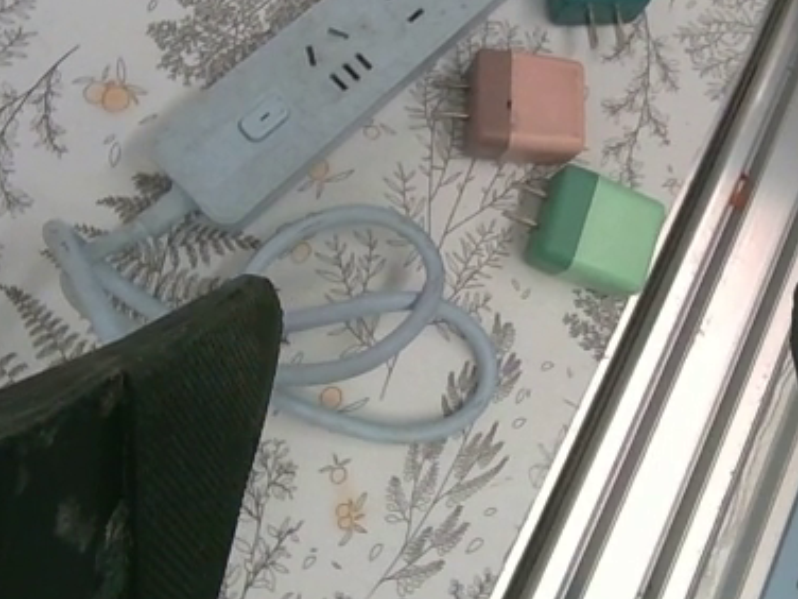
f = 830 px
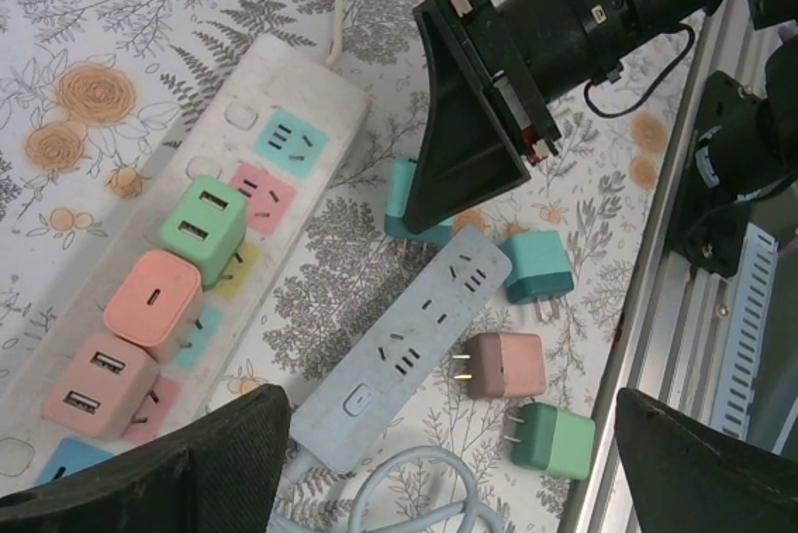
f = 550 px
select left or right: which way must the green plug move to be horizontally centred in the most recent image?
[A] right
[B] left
[A] right
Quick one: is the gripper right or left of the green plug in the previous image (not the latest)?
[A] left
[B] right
[A] left
